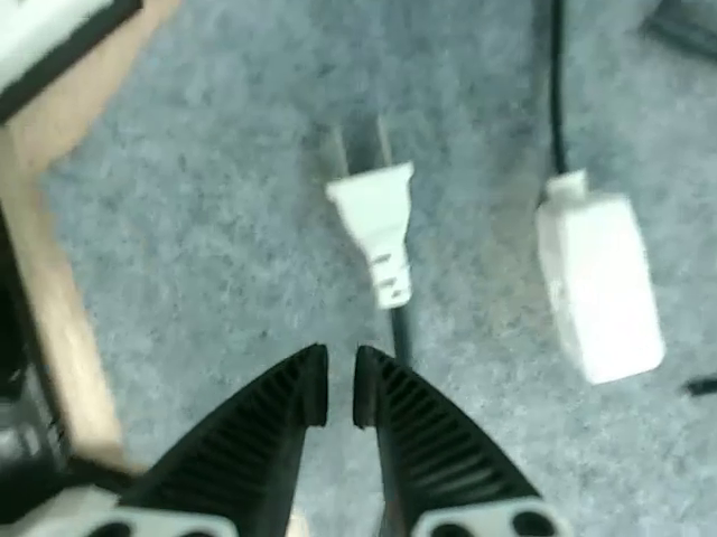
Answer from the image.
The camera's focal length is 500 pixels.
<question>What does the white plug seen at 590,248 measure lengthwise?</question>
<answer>5.8 cm</answer>
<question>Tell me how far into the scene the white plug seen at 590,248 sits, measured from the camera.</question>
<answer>12.9 cm</answer>
